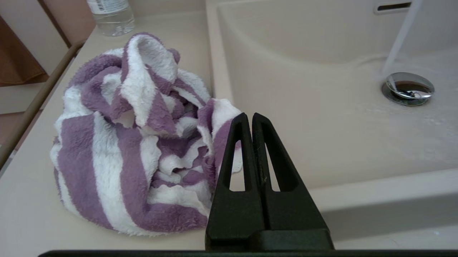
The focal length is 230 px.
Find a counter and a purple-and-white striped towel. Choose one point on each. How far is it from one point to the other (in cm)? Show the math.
Counter: at (29, 214), depth ≈ 19.7 cm
Purple-and-white striped towel: at (136, 135), depth ≈ 20.3 cm
Difference in the image plane ≈ 11.2 cm
Depth difference = 20.3 - 19.7 = 0.6 cm
Distance = √(difference in the image plane² + depth difference²) = √(11.2² + 0.6²) = 11.2 cm
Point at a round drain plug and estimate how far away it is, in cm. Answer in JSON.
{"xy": [408, 87], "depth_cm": 34.3}
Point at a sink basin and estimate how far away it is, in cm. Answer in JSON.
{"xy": [322, 117], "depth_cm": 32.2}
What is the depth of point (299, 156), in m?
0.278
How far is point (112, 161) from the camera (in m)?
0.193
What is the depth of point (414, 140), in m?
0.289
